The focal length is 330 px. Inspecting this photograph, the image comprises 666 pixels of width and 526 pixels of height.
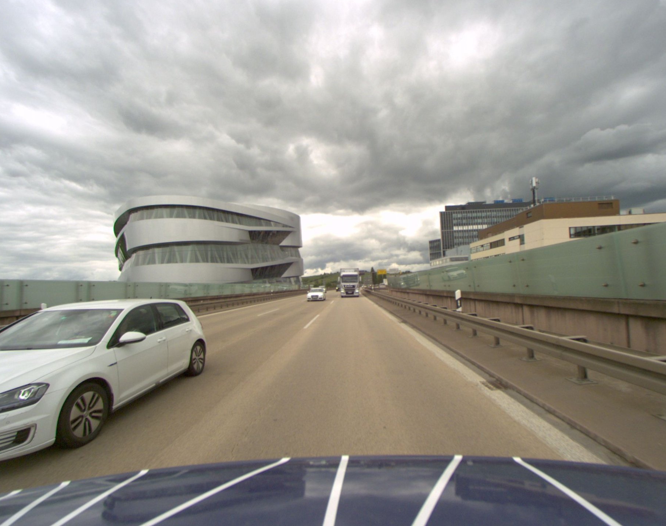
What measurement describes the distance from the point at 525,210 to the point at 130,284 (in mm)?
80029

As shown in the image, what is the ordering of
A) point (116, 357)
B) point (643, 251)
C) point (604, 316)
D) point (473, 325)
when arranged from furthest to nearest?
point (473, 325) → point (604, 316) → point (643, 251) → point (116, 357)

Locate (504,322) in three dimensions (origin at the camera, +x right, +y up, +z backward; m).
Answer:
(4.59, -1.59, -8.63)

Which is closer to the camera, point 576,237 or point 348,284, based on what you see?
point 348,284

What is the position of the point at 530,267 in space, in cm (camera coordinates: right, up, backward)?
(443, -12, -732)

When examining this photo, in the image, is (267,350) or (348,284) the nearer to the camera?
(267,350)

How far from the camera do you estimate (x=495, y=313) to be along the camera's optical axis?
9.25m

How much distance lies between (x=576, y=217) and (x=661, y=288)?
7618 centimetres

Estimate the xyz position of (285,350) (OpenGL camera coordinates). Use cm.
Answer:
(-123, -232, -866)

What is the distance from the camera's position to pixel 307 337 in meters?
10.8

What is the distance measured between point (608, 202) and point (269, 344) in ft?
275

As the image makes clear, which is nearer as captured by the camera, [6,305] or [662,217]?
[6,305]

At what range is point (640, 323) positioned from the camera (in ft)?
14.2

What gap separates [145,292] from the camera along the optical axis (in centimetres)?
1859

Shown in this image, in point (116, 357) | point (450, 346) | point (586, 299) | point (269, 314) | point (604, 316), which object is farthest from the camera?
point (269, 314)

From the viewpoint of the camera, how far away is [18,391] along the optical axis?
10.3 ft

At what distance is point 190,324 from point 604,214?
85.6m

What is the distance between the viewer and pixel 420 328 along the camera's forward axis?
11.4 m

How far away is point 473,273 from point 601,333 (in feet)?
17.6

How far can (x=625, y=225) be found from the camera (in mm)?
65439

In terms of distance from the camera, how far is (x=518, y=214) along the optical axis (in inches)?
3067

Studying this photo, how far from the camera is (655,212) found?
215 ft

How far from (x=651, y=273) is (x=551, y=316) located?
2.44 metres
